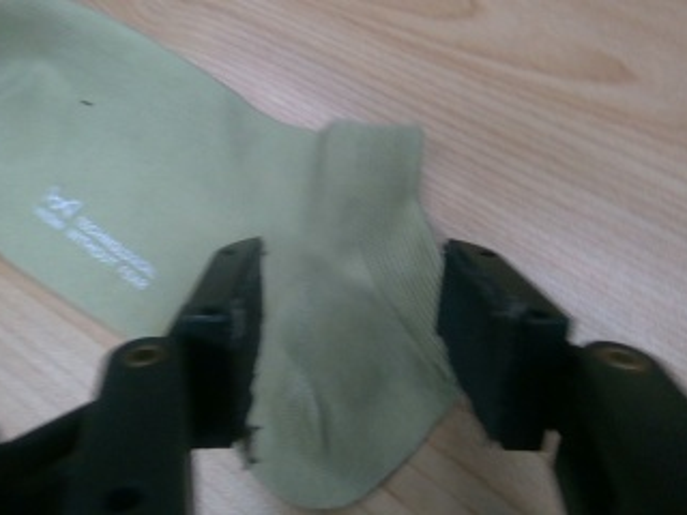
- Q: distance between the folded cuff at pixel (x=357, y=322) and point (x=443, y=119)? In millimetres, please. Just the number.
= 73
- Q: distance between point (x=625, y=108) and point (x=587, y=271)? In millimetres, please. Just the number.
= 53
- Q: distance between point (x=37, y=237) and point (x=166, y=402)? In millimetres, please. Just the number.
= 86
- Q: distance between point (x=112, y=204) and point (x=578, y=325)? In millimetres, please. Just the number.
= 128
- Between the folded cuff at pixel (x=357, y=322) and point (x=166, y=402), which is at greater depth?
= folded cuff at pixel (x=357, y=322)
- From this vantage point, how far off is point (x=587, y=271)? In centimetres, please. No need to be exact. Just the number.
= 13
